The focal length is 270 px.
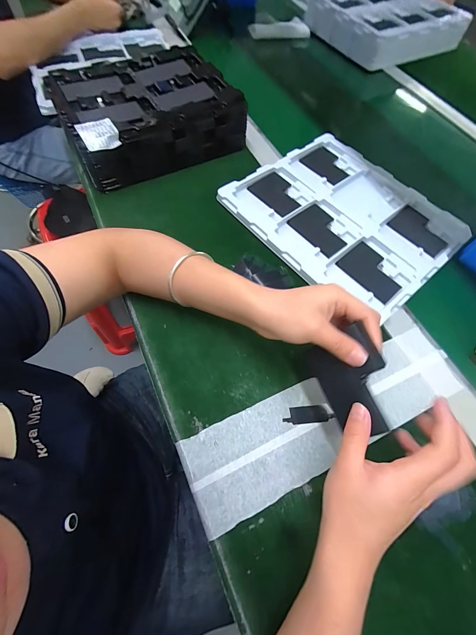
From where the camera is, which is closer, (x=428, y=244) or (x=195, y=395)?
(x=195, y=395)

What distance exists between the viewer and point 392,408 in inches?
12.57

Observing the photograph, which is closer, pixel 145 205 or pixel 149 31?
pixel 145 205

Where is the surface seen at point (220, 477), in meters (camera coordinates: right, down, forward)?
(-0.018, 0.165, 0.277)

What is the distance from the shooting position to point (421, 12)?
0.741m

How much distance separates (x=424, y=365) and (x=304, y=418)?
0.555ft

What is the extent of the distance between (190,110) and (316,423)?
0.496 meters

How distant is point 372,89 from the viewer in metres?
0.770

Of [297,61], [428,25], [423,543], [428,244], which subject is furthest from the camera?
[297,61]

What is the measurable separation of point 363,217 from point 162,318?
0.354 m

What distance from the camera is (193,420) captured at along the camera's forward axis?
300mm

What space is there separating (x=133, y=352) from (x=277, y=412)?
90.9 centimetres

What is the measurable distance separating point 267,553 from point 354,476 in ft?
0.429

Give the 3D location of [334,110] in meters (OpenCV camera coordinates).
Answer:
(0.363, -0.780, 1.014)

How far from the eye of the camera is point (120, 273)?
0.302 m

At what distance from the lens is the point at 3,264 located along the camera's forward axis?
0.229 m

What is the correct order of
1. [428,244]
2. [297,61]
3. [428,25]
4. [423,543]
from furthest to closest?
[297,61], [428,25], [428,244], [423,543]

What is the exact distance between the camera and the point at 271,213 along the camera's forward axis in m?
0.433

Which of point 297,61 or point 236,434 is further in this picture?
point 297,61

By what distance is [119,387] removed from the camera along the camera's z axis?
0.515 m

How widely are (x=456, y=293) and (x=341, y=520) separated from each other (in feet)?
1.293

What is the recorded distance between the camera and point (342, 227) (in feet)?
1.405

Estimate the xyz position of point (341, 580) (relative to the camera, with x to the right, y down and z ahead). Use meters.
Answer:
(0.072, 0.182, 0.186)
